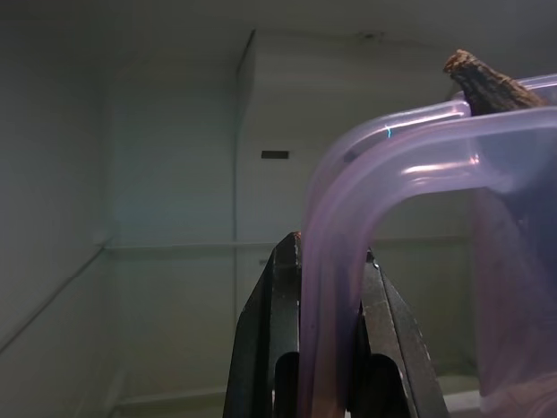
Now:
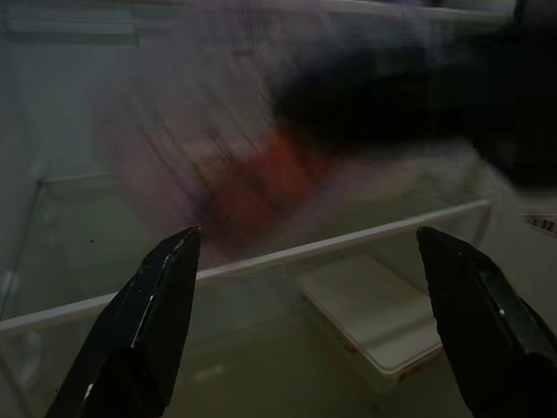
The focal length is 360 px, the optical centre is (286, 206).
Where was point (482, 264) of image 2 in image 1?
on the gripper
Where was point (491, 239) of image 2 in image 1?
out of view
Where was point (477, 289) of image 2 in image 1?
on the gripper
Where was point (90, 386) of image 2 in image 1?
on the gripper
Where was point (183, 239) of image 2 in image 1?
on the gripper
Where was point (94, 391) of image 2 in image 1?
on the gripper
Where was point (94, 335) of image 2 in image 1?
on the gripper
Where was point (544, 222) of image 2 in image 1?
out of view
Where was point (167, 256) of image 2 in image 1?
on the gripper
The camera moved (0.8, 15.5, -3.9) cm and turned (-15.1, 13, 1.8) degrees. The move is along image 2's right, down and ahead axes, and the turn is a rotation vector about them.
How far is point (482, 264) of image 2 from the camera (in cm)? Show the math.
Match in image 1: it moves with the camera, so can't triangulate
Depth by eye ≈ 8.2 cm
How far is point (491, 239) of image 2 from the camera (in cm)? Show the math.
Match in image 1: out of view, so can't triangulate
Depth by eye ≈ 39.7 cm
